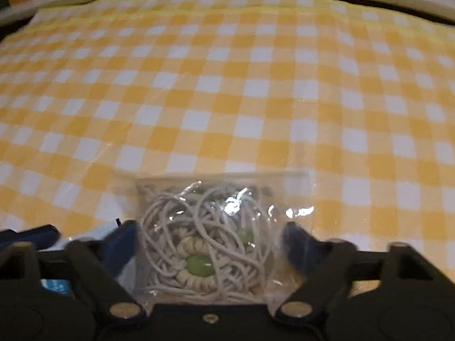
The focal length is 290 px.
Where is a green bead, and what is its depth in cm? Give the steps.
Position in the image: (199, 265)
Endpoints: (185, 266), (213, 266)
Size in the image = 213 - 185 = 28 px
True size ~ 1.2 cm
Distance = focal length * true size / size in the image = 290 * 1.2 / 28 = 12.4 cm
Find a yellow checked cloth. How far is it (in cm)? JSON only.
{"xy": [399, 113], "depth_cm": 19.3}
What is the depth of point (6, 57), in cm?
32.6
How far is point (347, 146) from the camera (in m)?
0.185
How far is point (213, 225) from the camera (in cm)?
12.5
